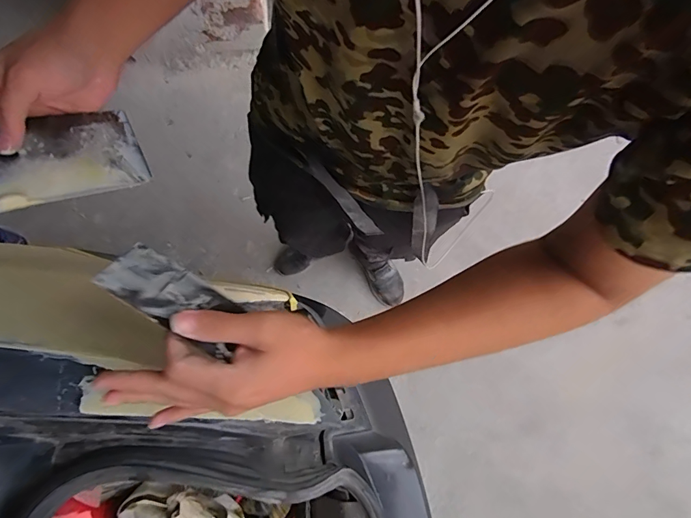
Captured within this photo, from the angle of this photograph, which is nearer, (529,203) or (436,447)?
(436,447)

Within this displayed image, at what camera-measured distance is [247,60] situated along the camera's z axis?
1514 millimetres

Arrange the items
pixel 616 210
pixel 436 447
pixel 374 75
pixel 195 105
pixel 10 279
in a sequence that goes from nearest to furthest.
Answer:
1. pixel 616 210
2. pixel 374 75
3. pixel 10 279
4. pixel 436 447
5. pixel 195 105

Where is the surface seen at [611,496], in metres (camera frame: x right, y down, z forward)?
(0.815, 0.734, 1.348)

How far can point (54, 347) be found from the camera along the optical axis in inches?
14.01

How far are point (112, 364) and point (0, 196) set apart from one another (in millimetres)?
170

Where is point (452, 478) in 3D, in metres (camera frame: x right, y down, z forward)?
(0.322, 0.671, 1.283)

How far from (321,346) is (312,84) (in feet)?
0.831

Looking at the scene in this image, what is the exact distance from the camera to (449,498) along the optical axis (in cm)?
126.7

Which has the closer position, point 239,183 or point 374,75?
point 374,75

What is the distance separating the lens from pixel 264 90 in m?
0.550

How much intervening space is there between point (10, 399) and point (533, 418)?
142.4cm

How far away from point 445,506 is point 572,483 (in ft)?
1.377

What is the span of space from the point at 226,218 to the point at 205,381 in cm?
119.3

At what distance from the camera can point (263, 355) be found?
0.915 ft

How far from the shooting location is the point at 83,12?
30.7cm

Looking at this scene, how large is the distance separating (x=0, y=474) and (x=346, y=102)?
18.19 inches

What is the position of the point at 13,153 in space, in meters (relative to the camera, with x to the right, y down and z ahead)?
(-0.265, -0.084, 0.301)

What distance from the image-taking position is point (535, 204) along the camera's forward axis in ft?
4.832

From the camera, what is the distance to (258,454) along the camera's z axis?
436mm

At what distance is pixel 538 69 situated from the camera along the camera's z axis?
9.47 inches

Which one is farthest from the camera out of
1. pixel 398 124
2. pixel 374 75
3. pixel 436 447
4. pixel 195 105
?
pixel 195 105

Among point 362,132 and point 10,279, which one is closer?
point 362,132
